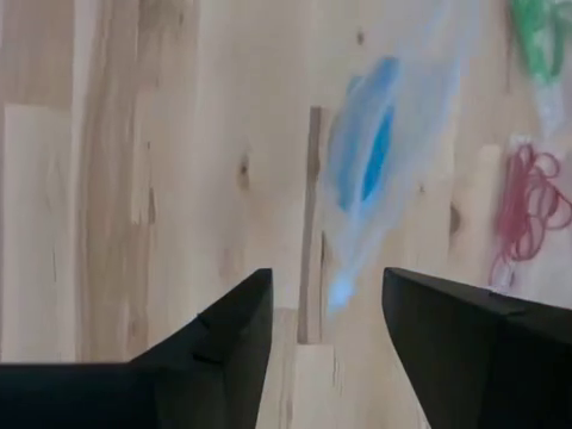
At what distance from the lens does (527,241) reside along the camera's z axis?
35.0cm

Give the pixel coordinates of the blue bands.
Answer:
(371, 131)

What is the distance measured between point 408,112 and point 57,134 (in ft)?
0.900

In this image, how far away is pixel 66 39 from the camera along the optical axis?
27.9 cm

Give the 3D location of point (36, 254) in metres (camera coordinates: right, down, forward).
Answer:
(-0.184, 0.029, 0.284)

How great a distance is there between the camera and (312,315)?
1.055ft

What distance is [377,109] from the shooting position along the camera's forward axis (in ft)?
1.050

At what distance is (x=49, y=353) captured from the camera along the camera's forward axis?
11.37 inches

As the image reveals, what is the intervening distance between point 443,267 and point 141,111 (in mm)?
282

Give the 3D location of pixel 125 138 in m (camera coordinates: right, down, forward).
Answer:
(-0.120, -0.057, 0.289)

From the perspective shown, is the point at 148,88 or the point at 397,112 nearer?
the point at 148,88

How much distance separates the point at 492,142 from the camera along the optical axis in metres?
0.339

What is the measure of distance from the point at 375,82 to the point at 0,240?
31.1cm

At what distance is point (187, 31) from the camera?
29.2 cm

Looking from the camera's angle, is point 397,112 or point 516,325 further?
point 397,112

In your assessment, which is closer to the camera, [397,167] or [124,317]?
[124,317]

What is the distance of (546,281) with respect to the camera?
356mm

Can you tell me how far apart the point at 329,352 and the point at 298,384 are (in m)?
0.037
